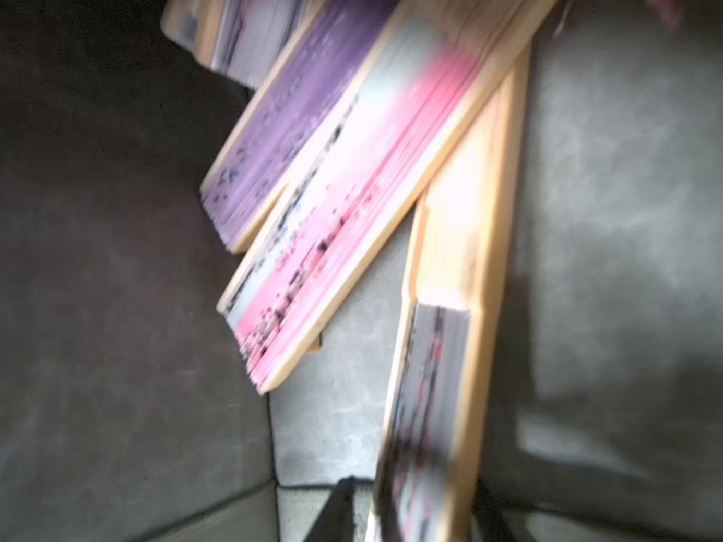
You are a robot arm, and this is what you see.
**If your gaze crosses the photo side to side and lands on the bamboo folding fan at pixel x=443, y=377 earlier than the purple fan at pixel x=288, y=128, which edge is it heading toward, left or right?**
left

**Someone meant to say 'the right one' of the purple fan at pixel x=288, y=128 and the bamboo folding fan at pixel x=443, y=377, as the camera sees them, but said 'the left one' by mistake. Which did they intend, the bamboo folding fan at pixel x=443, y=377 or the purple fan at pixel x=288, y=128?**
the bamboo folding fan

